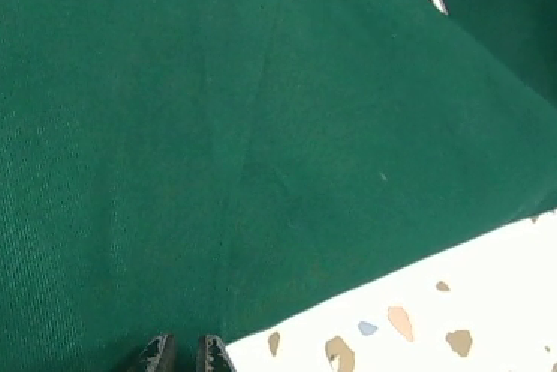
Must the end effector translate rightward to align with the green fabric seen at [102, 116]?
nope
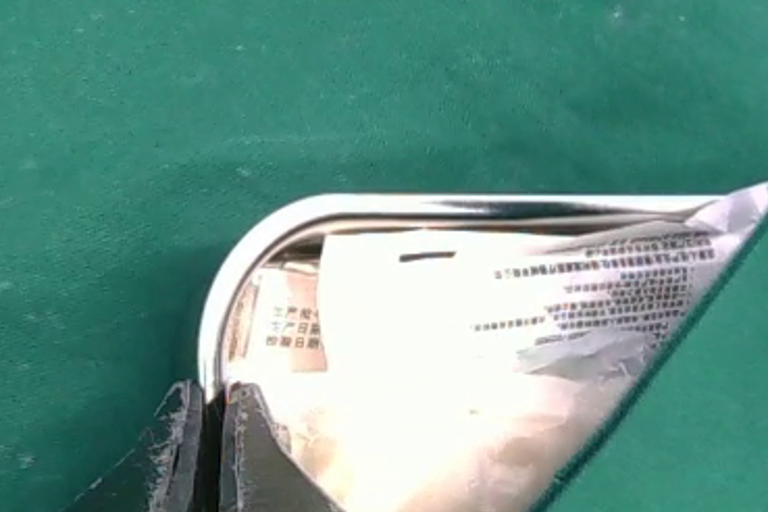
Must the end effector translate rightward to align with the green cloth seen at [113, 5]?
nope
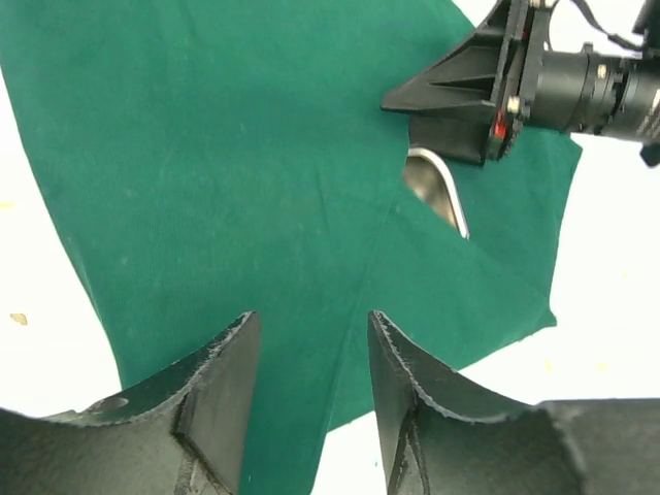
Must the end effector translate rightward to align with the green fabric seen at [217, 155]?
nope
